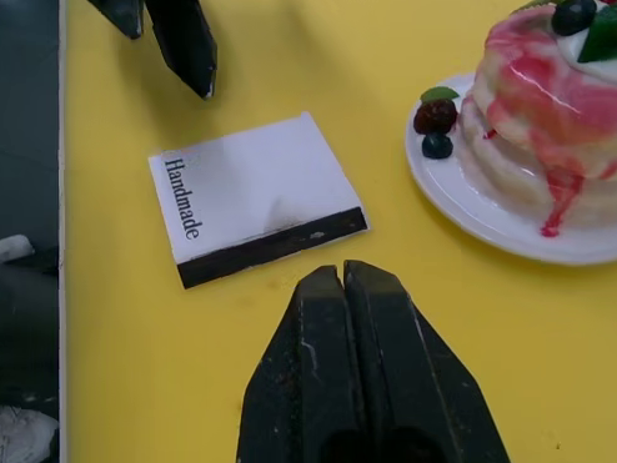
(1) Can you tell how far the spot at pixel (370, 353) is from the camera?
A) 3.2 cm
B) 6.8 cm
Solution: B)
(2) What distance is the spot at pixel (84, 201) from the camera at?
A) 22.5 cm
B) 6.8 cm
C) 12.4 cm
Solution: A)
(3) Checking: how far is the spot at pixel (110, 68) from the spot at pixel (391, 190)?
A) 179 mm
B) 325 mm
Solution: A)
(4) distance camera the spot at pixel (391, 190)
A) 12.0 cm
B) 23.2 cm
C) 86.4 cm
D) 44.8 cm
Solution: B)
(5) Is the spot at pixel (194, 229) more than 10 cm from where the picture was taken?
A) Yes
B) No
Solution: A)
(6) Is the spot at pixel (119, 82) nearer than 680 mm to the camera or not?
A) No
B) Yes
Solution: B)
